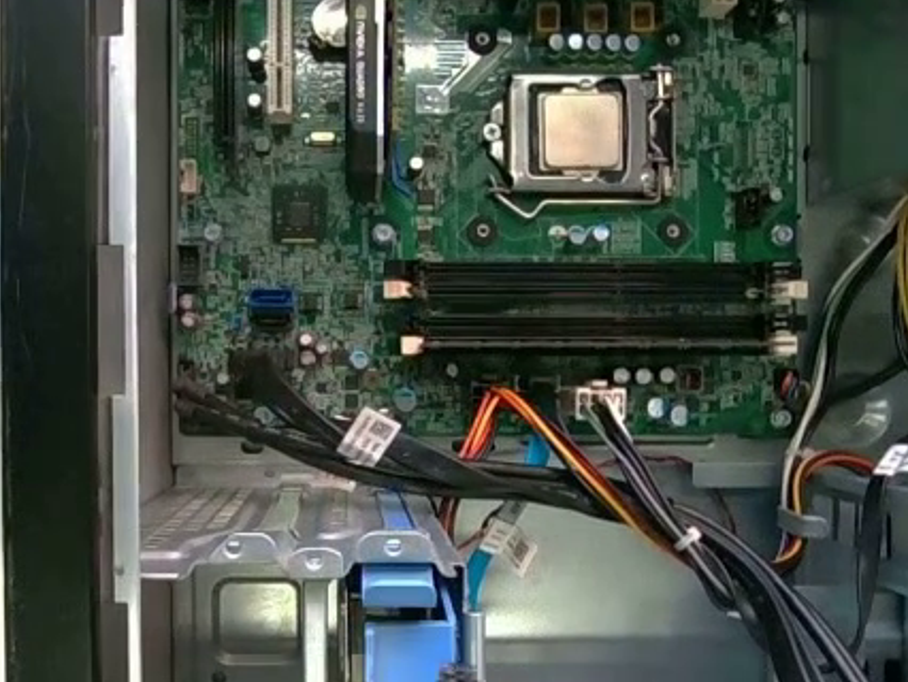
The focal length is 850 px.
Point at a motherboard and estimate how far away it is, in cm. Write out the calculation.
Pixel: (489, 103)
Edge pixels: (177, 154), (798, 154)
Size in pixels = 798 - 177 = 621 px
Real size ≈ 24.3 cm
Depth = focal length · real size / size in pixels = 850 · 24.3 / 621 = 33.3 cm
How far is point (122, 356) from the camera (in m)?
0.18
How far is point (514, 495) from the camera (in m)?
0.28
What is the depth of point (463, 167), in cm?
32.8
